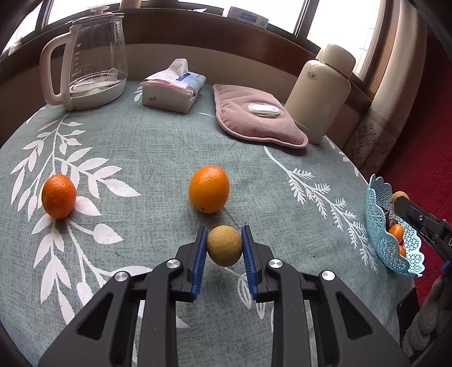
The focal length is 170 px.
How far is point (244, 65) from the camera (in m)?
0.437
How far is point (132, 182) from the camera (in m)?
0.158
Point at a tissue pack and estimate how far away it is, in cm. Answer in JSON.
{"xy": [175, 88], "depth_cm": 24.6}
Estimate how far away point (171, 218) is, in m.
0.147
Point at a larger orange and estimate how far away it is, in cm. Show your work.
Location: (209, 184)
Endpoints: (209, 165), (209, 213)
Size in the image = 213 - 165 = 48 px
Actual size ≈ 4.2 cm
Distance = focal length · actual size / size in the image = 170 · 4.2 / 48 = 14.9 cm
